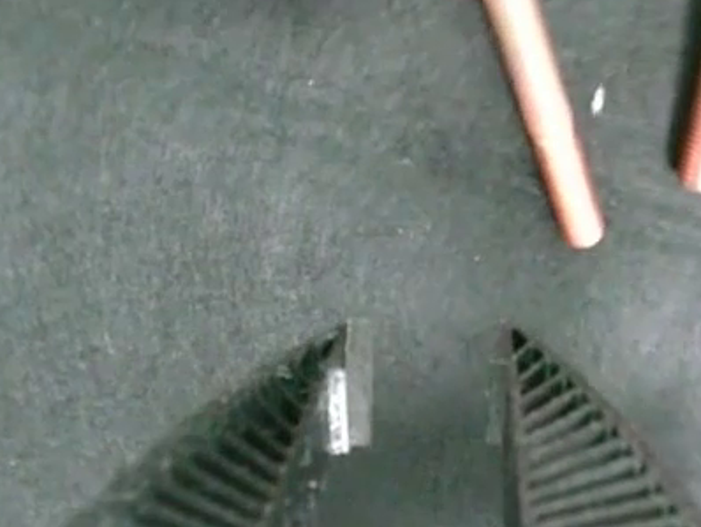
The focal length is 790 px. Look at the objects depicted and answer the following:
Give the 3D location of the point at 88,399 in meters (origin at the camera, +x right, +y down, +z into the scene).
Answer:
(-0.066, 0.034, 0.211)

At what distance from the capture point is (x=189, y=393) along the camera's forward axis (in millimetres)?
208

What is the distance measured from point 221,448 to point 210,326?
0.316 ft

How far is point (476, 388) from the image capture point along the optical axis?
202 mm

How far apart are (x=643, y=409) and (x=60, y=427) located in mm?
151

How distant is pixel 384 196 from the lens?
182 millimetres

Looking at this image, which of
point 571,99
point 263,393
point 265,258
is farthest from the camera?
point 265,258

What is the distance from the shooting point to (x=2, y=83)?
7.03 inches

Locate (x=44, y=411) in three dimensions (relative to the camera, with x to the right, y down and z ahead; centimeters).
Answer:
(-7.8, 3.8, 21.4)

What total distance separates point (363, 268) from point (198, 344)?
0.046 metres

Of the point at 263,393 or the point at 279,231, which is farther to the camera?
the point at 279,231

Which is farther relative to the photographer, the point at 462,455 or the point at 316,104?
the point at 462,455

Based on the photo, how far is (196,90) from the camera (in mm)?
176

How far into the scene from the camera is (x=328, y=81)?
0.565 ft

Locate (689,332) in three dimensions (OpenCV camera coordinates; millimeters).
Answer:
(83, 17, 190)

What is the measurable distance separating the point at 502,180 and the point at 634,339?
5.4cm

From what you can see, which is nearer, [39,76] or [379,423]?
[39,76]

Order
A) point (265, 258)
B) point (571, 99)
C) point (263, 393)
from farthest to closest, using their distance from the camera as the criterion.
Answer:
point (265, 258)
point (571, 99)
point (263, 393)

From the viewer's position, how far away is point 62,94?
178 mm

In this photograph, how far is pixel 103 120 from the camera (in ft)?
0.591

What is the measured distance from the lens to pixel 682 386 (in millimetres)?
197

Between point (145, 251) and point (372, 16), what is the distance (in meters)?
0.076

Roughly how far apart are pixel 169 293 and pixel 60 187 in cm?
3.4
